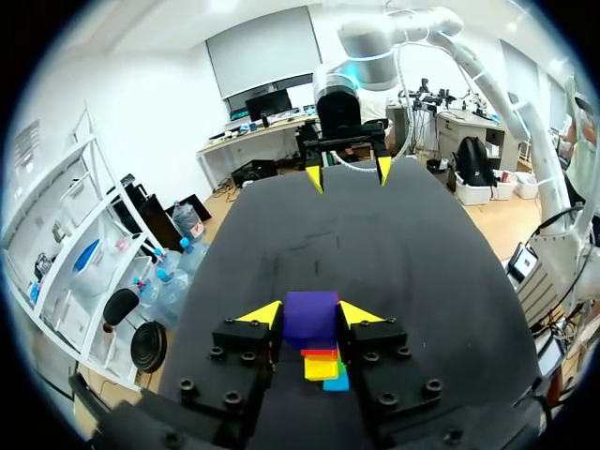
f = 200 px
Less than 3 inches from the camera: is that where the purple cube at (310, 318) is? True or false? false
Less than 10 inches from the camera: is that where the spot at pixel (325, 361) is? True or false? true
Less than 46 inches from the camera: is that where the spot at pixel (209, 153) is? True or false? false
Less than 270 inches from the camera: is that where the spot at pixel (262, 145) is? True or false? true
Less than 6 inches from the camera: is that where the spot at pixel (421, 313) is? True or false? false
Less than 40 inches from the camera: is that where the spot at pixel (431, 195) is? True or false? true
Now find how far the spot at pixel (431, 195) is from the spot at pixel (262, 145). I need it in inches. 120.9 inches
